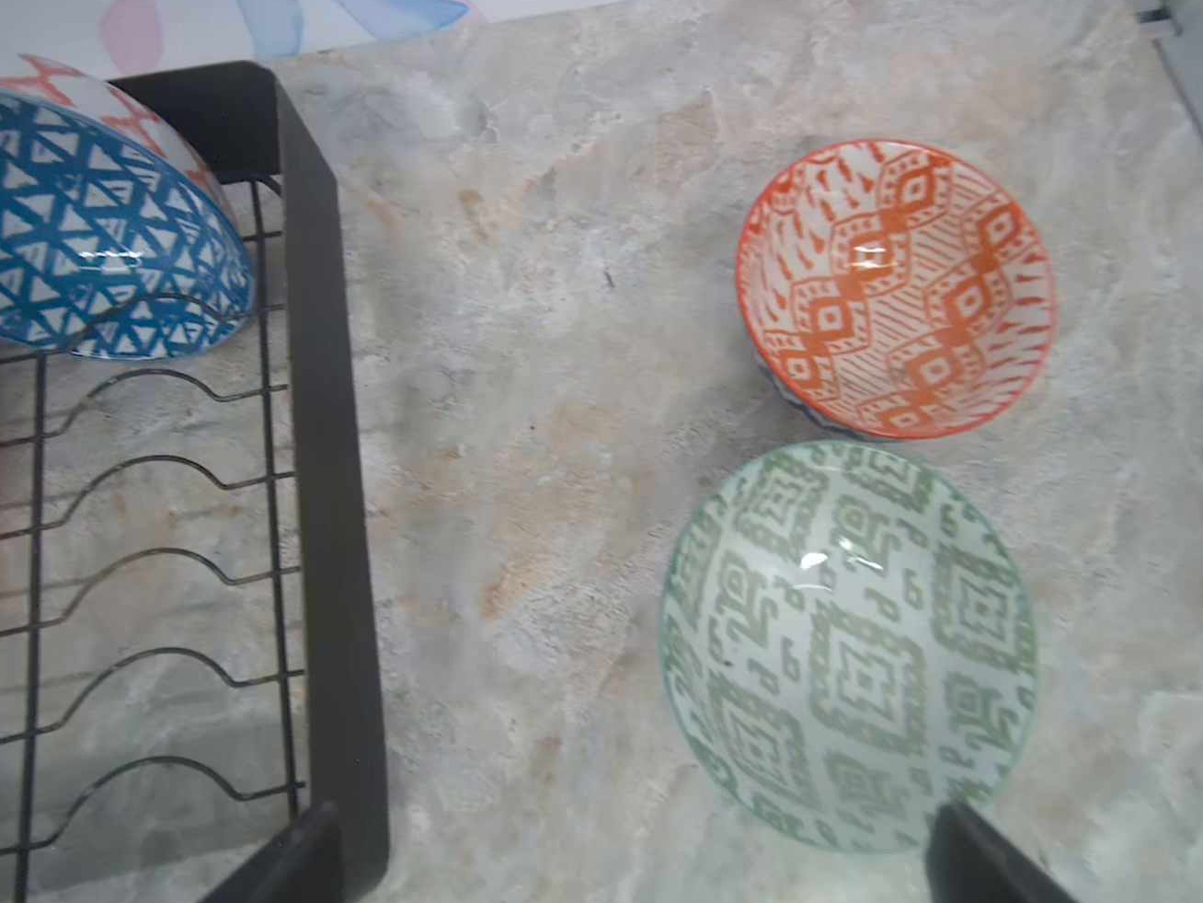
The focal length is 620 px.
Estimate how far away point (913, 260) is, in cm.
27.0
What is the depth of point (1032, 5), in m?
0.34
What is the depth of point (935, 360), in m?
0.26
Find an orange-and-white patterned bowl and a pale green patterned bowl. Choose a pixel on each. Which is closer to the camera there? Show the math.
Orange-and-white patterned bowl: at (897, 287), depth ≈ 27.5 cm
Pale green patterned bowl: at (848, 646), depth ≈ 24.2 cm
Depths: 24.2 < 27.5
Answer: pale green patterned bowl
